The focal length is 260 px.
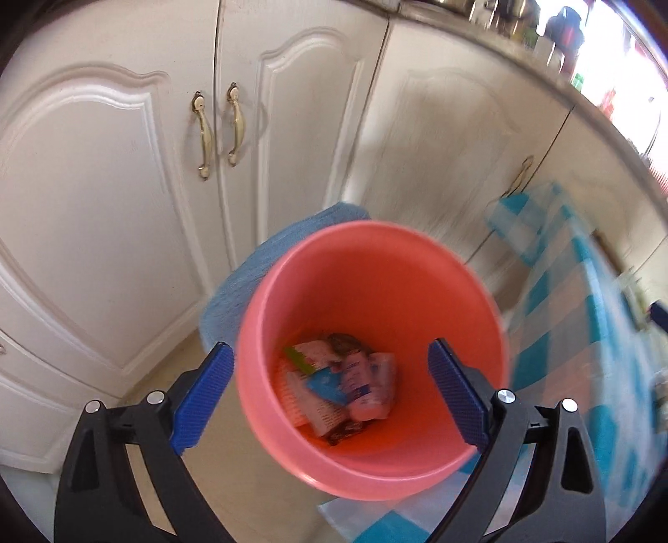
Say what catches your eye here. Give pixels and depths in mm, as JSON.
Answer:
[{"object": "pink bucket", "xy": [376, 267], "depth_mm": 263}]

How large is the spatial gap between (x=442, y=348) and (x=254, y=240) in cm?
50.8

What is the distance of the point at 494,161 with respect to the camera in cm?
43.6

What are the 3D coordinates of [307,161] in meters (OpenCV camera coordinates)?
(-0.049, -0.242, 0.518)

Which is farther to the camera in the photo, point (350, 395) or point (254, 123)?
point (254, 123)

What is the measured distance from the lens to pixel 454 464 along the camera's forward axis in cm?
11.8

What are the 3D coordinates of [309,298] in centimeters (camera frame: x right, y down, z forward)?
(-2.3, 2.7, 27.9)

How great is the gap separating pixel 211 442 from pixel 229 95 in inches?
26.37

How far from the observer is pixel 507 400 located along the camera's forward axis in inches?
2.40

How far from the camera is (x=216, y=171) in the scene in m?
0.33

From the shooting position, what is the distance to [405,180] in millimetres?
611

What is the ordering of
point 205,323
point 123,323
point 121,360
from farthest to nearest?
point 121,360 → point 123,323 → point 205,323

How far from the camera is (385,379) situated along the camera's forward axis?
1.081ft

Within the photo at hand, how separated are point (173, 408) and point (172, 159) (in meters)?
0.31

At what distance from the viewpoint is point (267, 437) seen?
0.381ft

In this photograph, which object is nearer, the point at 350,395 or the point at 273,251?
the point at 273,251

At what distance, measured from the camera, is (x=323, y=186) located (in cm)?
65.3

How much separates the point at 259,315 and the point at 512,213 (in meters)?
0.56
